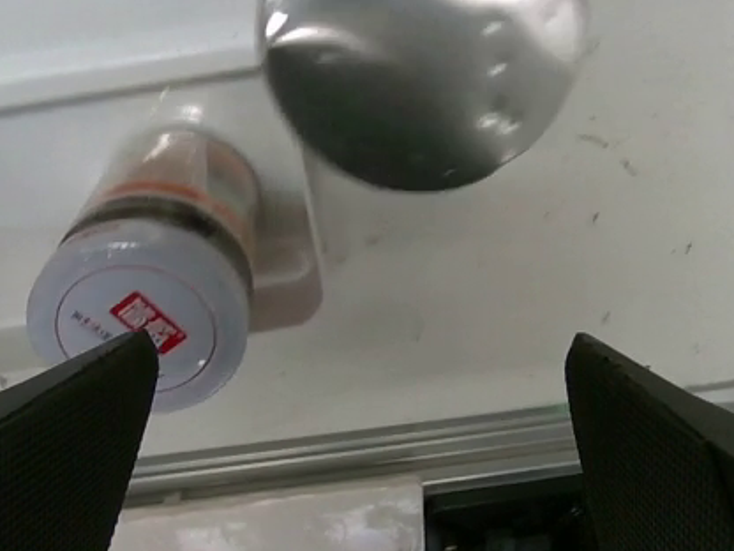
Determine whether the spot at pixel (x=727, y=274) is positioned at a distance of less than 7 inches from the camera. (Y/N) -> N
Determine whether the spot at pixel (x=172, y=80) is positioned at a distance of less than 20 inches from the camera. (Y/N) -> Y
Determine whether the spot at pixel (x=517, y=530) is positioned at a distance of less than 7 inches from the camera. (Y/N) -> N
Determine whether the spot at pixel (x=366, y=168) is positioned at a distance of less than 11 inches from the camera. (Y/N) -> Y
